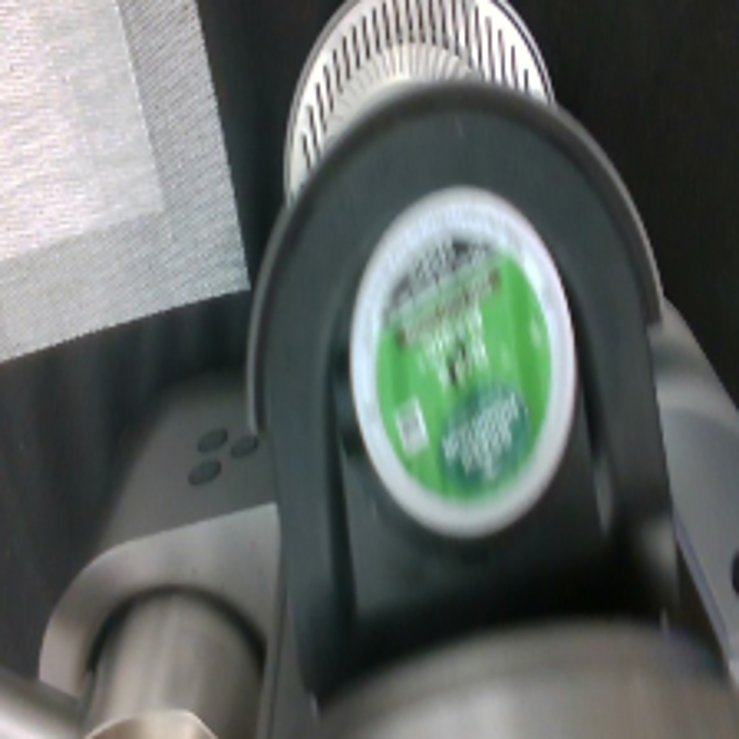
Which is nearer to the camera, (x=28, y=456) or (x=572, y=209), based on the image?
(x=572, y=209)

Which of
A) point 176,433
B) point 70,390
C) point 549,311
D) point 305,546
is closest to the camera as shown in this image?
point 549,311

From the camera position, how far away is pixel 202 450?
42.2cm

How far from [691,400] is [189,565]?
25.2cm

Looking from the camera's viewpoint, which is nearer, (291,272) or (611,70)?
(291,272)

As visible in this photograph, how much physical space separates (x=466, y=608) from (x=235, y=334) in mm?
324

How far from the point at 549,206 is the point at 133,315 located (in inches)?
13.97

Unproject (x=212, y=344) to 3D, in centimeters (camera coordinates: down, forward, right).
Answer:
(-1.0, 49.3, -10.3)

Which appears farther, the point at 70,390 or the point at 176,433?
the point at 70,390

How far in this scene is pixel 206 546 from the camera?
1.242 ft

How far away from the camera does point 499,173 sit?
0.190 meters

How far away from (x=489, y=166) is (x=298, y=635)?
0.090 m

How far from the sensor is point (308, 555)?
201mm

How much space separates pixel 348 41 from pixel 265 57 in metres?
0.053

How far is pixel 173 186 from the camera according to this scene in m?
0.468

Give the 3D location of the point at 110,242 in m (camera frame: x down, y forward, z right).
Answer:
(-0.050, 0.478, -0.159)

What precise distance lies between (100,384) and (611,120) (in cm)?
32.2

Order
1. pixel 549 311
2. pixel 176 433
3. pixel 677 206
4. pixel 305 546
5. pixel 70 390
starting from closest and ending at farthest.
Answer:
pixel 549 311, pixel 305 546, pixel 176 433, pixel 677 206, pixel 70 390

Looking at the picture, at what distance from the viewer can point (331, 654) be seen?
0.201 meters

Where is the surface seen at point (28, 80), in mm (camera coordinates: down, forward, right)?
(-106, 450, -194)

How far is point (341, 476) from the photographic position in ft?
0.656

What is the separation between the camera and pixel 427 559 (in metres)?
0.190

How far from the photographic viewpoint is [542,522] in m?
0.186
